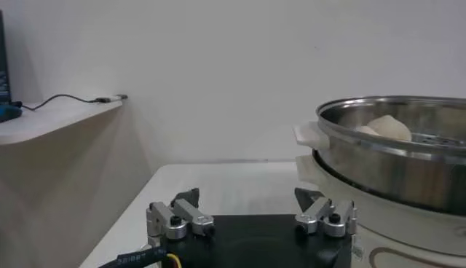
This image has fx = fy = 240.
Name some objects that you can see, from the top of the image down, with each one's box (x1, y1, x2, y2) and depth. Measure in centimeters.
black USB cable: [11, 94, 128, 111]; 64.8 cm
white electric steamer pot: [294, 96, 466, 267]; 25.4 cm
blue computer mouse: [0, 105, 23, 122]; 49.9 cm
white steamed bun: [367, 115, 411, 141]; 40.4 cm
white steamed bun: [355, 126, 379, 135]; 42.3 cm

